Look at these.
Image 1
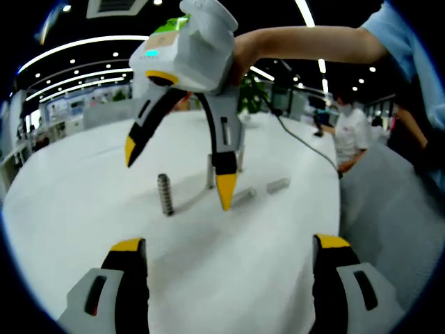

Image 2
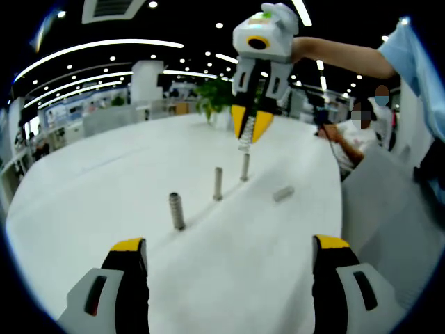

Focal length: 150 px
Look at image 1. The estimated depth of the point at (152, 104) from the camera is 5 inches.
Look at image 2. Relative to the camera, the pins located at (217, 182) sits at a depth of 9 inches.
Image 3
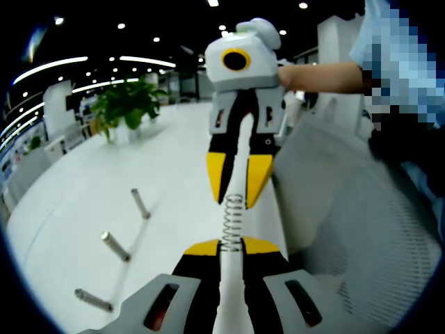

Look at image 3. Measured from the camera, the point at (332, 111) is 62 inches away.
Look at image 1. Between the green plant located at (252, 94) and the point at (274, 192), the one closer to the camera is the point at (274, 192).
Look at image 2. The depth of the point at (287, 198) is 10 inches.
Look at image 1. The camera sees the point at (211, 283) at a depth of 4 inches.
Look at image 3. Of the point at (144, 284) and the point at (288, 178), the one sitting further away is the point at (288, 178).
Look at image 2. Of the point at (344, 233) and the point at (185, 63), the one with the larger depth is the point at (185, 63).
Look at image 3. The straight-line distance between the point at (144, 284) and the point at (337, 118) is 88 inches.
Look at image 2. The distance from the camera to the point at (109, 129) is 29 inches.
